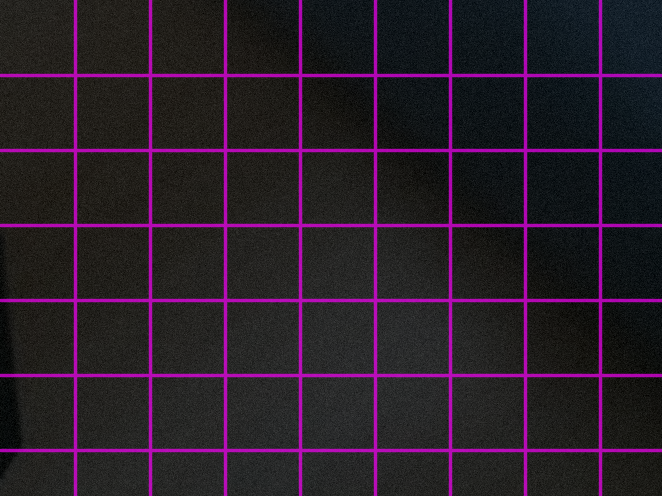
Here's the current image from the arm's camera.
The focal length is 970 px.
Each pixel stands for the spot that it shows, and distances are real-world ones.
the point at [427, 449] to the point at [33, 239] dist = 7 cm
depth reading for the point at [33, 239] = 15 cm
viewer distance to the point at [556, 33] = 17 cm
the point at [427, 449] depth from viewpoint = 14 cm
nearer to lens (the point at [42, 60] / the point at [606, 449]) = the point at [606, 449]
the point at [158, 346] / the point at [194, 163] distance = 3 cm
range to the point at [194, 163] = 16 cm
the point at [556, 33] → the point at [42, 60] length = 9 cm
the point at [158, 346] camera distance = 14 cm
